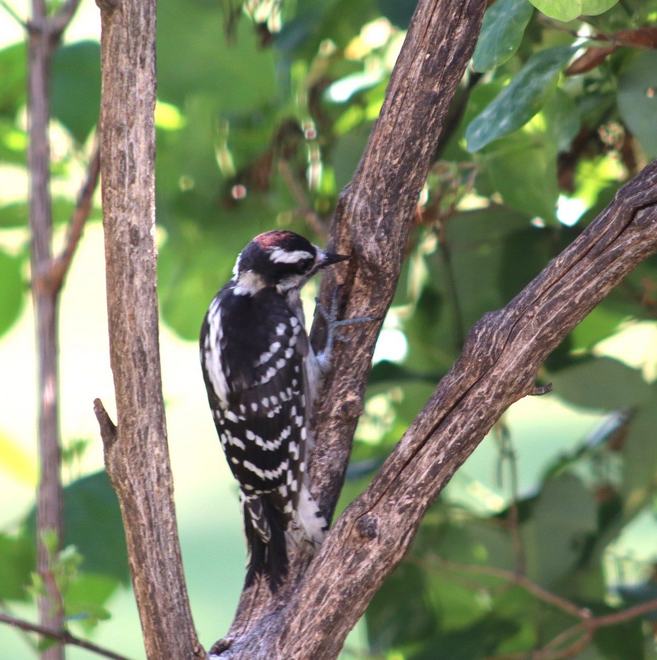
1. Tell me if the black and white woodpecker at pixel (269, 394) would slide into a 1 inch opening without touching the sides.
Nope
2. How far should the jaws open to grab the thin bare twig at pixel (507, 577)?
The thin bare twig at pixel (507, 577): about 0.2 inches.
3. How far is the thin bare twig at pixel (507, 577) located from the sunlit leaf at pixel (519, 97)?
approx 8.8 inches
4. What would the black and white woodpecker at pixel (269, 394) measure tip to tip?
6.8 inches or so.
